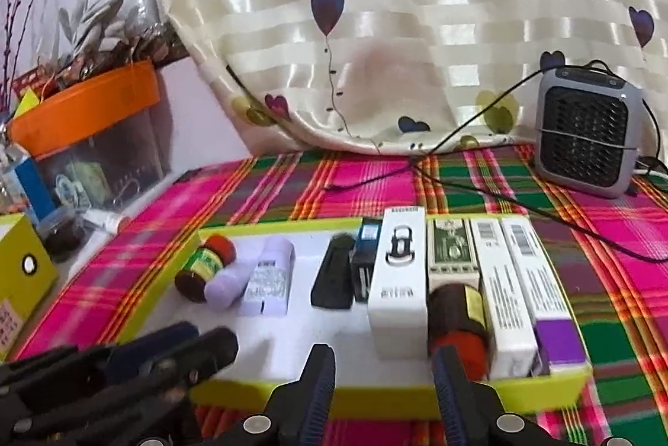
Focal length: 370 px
(1) Quick one: is the white box seen at (398, 281) under 2 inches wide? Return a boolean.
Solution: true
(2) I want to know how far the small grey heater seen at (590, 120) is from the white box seen at (398, 281). Give it in inches.
Solution: 11.0 inches
(3) Please compare the small grey heater and the white box seen at (398, 281) and say which is nearer to the camera.
Solution: the white box
